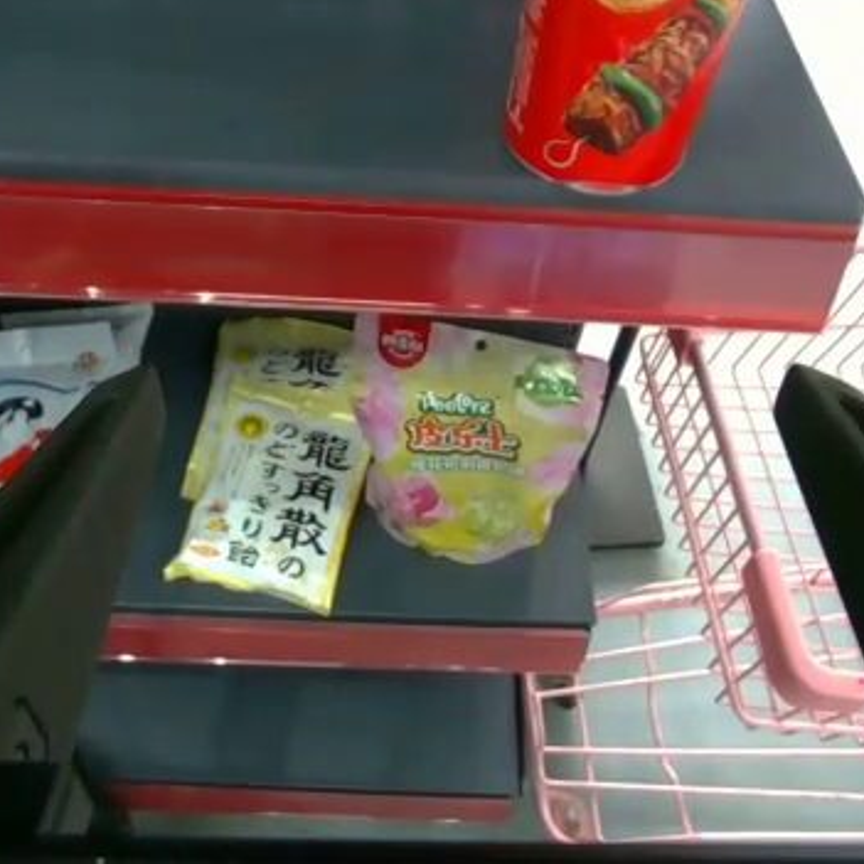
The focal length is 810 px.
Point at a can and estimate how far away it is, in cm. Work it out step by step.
Position in the image: (621, 43)
Opposite edges: (517, 58), (709, 92)
Apparent size = √((709 − 517)² + (92 − 58)²) = 195 px
True size ≈ 6.1 cm
Distance from the camera = focal length × true size / apparent size = 810 × 6.1 / 195 = 25.3 cm
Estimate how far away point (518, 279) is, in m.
0.285
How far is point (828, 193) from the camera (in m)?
0.280
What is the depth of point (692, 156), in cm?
28.7
